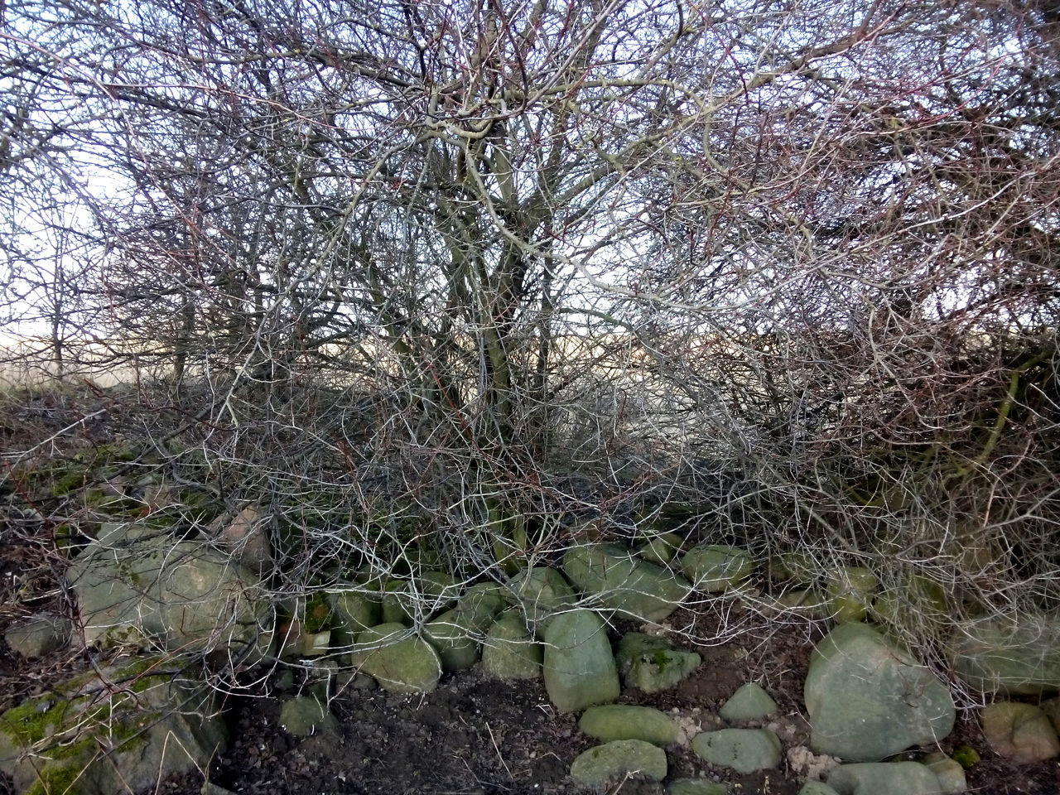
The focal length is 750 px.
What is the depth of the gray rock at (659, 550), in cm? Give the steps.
Edge pixels: (640, 547), (681, 547)
Actual size ≈ 29.7 cm
Apparent size = 681 - 640 = 41 px
Depth = focal length × actual size / apparent size = 750 × 29.7 / 41 = 543.3 cm
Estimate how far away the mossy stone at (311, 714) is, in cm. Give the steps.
Edge pixels: (279, 722), (337, 722)
Actual size ≈ 33.2 cm
Apparent size = 337 - 279 = 58 px
Depth = focal length × actual size / apparent size = 750 × 33.2 / 58 = 429.3 cm
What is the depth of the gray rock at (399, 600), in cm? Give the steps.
Edge pixels: (400, 580), (400, 623)
Actual size ≈ 28.9 cm
Apparent size = 623 - 580 = 43 px
Depth = focal length × actual size / apparent size = 750 × 28.9 / 43 = 504.1 cm
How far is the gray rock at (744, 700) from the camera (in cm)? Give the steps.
Edge pixels: (720, 709), (777, 709)
Actual size ≈ 34.7 cm
Apparent size = 777 - 720 = 57 px
Depth = focal length × actual size / apparent size = 750 × 34.7 / 57 = 456.6 cm
